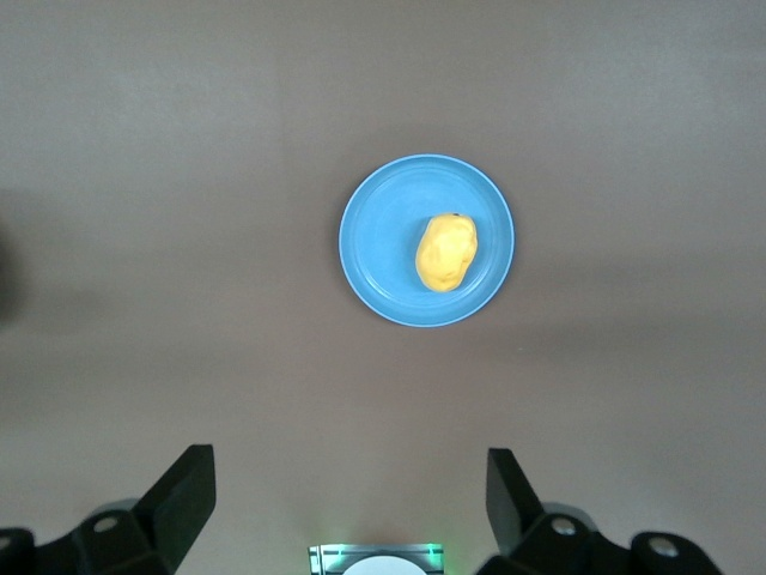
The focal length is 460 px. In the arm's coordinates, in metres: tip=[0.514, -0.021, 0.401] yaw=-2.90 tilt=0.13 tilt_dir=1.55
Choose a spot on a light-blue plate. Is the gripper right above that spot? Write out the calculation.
Light-blue plate: at (389, 212)
Where the gripper would land: (384, 259)
Offset right in the image ≈ 0.006 m
Offset up in the image ≈ 0.054 m
Image right, in the arm's axes = (cos(yaw), sin(yaw)) = (cos(-2.90), sin(-2.90)) = (-0.971, -0.239)
Image up, in the arm's axes = (-sin(yaw), cos(yaw)) = (0.239, -0.971)
Move = offset right · image right + offset up · image up = 0.006 · (-0.971, -0.239) + 0.054 · (0.239, -0.971) = (0.007, -0.054) m
Target = tip + move = (0.514, -0.021) + (0.007, -0.054) = (0.521, -0.075) m
Distance to move = √(0.007² + (-0.054)²) = 0.054 m
Lined up (within 0.02 m)? 0.054 ≥ 0.02, so no
